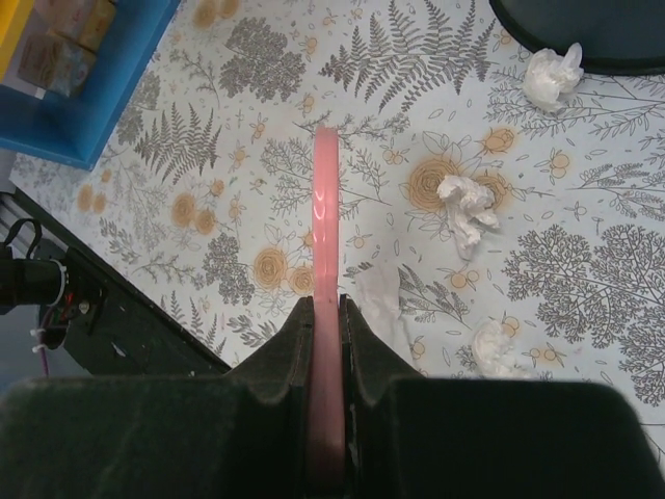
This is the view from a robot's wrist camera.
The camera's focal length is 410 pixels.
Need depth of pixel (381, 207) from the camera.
about 34 cm
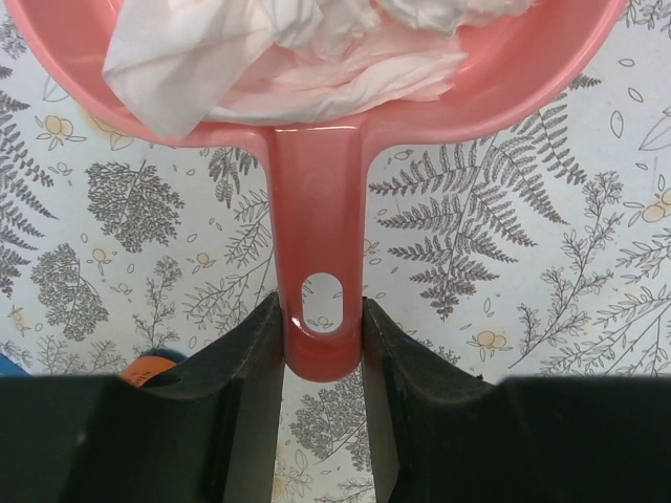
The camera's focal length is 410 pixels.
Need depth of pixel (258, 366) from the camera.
about 8 cm
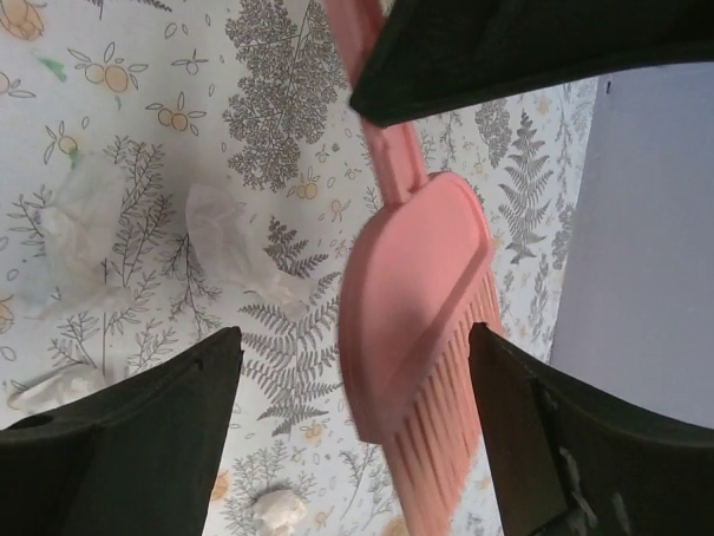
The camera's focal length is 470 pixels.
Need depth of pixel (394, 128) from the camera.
about 14 cm
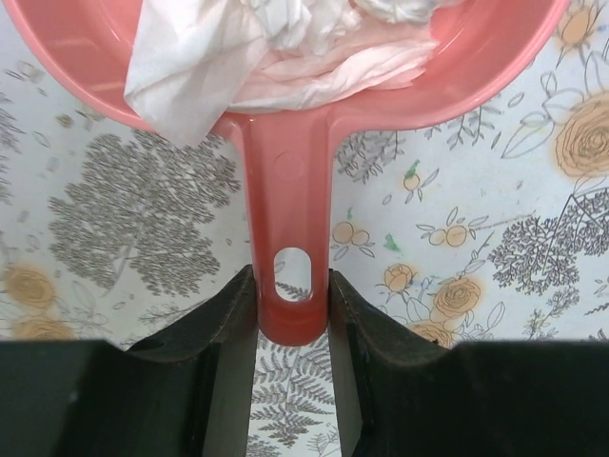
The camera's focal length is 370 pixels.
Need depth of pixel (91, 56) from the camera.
about 11 cm
